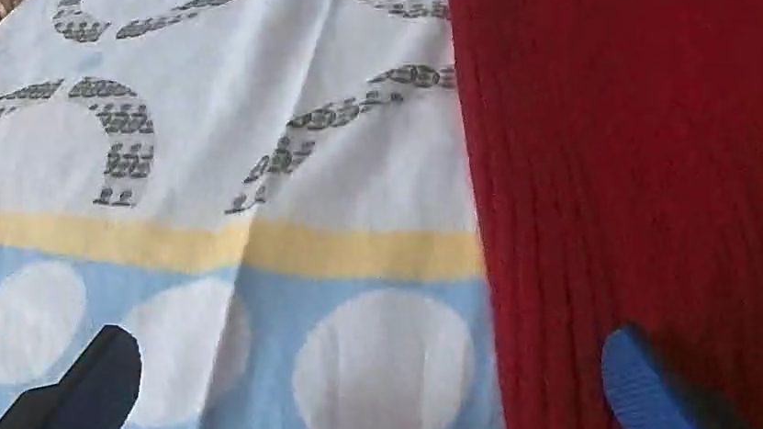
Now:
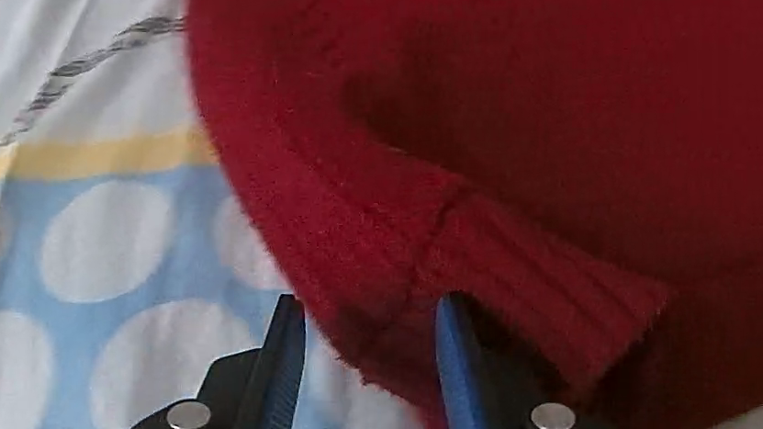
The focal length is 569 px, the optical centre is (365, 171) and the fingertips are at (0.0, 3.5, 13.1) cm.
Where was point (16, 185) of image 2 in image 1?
[253, 276]
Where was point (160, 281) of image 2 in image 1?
out of view
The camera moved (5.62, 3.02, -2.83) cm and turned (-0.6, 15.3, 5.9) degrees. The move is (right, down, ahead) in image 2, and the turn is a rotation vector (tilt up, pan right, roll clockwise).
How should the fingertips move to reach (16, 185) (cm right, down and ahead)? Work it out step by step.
Same point in image 1: (253, 276)
Lens distortion: large, but it has little effect on this depth
Corrected for the turn = (253, 276) rotated by (0.6, -15.3, -5.9) degrees = (96, 300)
Shift in y = 300 − 185 = 115 px
Pixels from centre = 300 − 171 = 129 px
Depth = (focal length × move down − pixels from centre × move ahead) / shift = (569 × 3.02 − 129 × (-2.83)) / 115 = (1718.38 − (-365.07)) / 115 = 2083.45 / 115 = 18.1 cm
Right of the camera ≈ -12.9 cm
Down from the camera ≈ 0.5 cm
Offset = (right, down, depth) − fingertips = (-12.9, 0.5, 18.1) − (0.0, 3.5, 13.1) = (-12.9, -3.0, 5.0) cm
Is that point where the fingertips would close? no
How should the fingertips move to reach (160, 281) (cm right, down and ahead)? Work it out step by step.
Same point in image 1: out of view, so can't triangulate
Estimated depth ≈ 15.9 cm
Right of the camera ≈ -6.1 cm
Down from the camera ≈ 3.3 cm
Offset = (right, down, depth) − fingertips = (-6.1, 3.3, 15.9) − (0.0, 3.5, 13.1) = (-6.1, -0.2, 2.8) cm
Is that point where the fingertips would close? no
